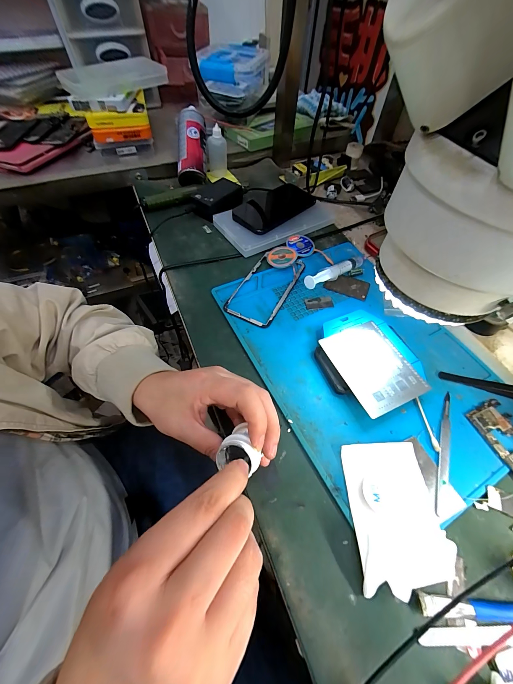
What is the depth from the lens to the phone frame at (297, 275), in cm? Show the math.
Edges: (298, 260), (256, 326)
True size parallel to the image plane ≈ 11.2 cm
Apparent size = √((298 − 256)² + (326 − 260)²) = 78 px
Focal length ≈ 270 px
Distance = focal length × true size ÷ apparent size = 270 × 11.2 ÷ 78 = 38.8 cm
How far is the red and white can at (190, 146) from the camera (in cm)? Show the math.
Edges: (191, 105), (191, 185)
True size parallel to the image plane ≈ 14.7 cm
Apparent size = 185 − 105 = 80 px
Distance = focal length × true size ÷ apparent size = 270 × 14.7 ÷ 80 = 49.6 cm
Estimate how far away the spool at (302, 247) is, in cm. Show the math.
Edges: (286, 245), (314, 245)
True size parallel to the image plane ≈ 4.5 cm
Apparent size = 314 − 286 = 28 px
Distance = focal length × true size ÷ apparent size = 270 × 4.5 ÷ 28 = 43.4 cm
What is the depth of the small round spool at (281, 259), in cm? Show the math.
Edges: (266, 257), (297, 257)
True size parallel to the image plane ≈ 4.8 cm
Apparent size = 297 − 266 = 31 px
Distance = focal length × true size ÷ apparent size = 270 × 4.8 ÷ 31 = 41.8 cm
